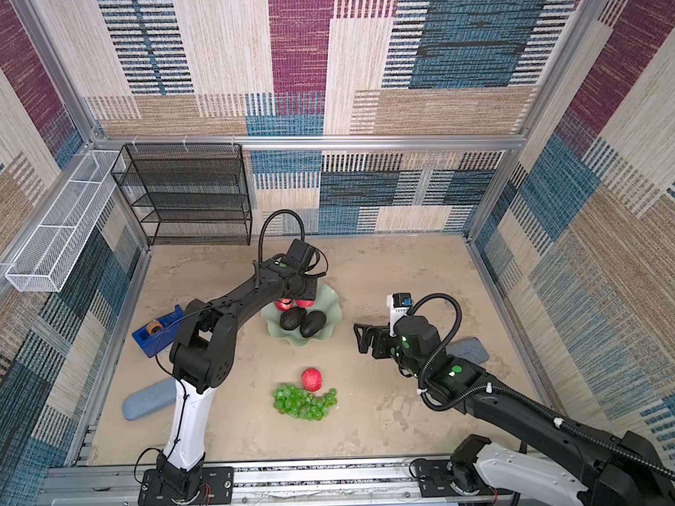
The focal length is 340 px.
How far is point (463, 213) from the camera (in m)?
1.209
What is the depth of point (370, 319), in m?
1.022
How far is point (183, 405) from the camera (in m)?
0.590
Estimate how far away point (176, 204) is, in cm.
116.5
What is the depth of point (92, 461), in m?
0.788
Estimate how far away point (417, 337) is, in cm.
60.9
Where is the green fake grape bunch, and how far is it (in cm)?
(293, 400), 82.7 cm
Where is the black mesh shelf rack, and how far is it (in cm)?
(182, 193), 113.2 cm
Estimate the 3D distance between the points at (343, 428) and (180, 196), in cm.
86.0
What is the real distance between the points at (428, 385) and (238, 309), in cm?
36.0
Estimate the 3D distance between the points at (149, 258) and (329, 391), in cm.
77.1
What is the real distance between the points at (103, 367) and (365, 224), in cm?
96.3
